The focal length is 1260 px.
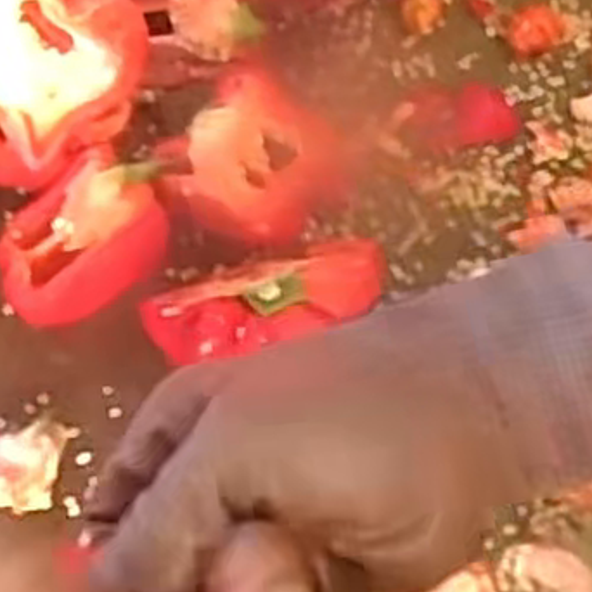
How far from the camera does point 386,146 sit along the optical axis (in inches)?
23.52

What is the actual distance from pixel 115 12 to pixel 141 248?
109 millimetres

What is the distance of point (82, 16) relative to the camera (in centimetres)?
55.3

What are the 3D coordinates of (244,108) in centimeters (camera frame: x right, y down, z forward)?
(-2.3, -8.4, 55.8)

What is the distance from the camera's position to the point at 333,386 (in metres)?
0.311

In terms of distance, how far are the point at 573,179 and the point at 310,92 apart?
0.441 feet

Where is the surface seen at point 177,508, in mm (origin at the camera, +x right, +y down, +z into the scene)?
(-28, 49, 300)

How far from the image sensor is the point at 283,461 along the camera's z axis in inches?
11.79

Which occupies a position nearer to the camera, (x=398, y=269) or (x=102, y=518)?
(x=102, y=518)

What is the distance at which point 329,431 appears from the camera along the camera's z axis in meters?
0.302

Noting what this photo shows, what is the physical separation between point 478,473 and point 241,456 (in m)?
0.060

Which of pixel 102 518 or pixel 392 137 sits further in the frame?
pixel 392 137

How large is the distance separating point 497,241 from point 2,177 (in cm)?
22.7

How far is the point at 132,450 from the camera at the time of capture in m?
0.332

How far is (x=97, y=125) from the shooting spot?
56.8cm

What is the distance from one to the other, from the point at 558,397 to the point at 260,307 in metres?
0.218

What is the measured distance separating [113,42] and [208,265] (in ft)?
0.360

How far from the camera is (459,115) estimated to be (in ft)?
1.981

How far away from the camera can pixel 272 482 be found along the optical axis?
30.0 centimetres

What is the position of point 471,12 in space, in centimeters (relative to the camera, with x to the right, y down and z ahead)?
(8.9, -14.4, 63.6)
